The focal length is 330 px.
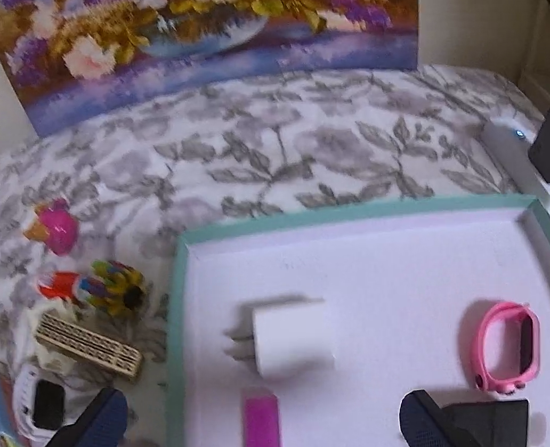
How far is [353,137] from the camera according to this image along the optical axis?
0.310m

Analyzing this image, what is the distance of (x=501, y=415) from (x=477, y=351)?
0.045 meters

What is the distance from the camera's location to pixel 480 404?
0.129 m

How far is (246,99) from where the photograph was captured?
375 mm

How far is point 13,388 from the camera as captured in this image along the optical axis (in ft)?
0.606

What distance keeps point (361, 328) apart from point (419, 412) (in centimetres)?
11.2

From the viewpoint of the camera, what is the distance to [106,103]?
0.418 m

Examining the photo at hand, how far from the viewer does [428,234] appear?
23.1cm

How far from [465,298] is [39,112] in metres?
0.593

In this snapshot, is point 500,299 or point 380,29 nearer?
point 500,299

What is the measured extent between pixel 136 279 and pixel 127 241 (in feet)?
0.205

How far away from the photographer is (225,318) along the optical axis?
0.679 feet

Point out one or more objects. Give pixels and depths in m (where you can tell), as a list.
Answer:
- pink watch (506, 351): 0.167 m
- teal-rimmed white tray (175, 346): 0.174 m
- black flat square (495, 425): 0.118 m
- white charger (292, 340): 0.166 m
- flower painting (191, 9)
- white power strip (522, 158): 0.249 m

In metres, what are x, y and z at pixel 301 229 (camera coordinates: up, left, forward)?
(-0.004, -0.018, 0.228)

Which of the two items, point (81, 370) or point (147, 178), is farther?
point (147, 178)

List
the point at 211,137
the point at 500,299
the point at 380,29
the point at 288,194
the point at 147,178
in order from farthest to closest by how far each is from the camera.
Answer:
the point at 380,29, the point at 211,137, the point at 147,178, the point at 288,194, the point at 500,299

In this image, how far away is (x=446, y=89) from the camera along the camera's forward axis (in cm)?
37.2

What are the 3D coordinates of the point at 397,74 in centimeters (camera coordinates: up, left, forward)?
(21.2, -16.4, 39.6)
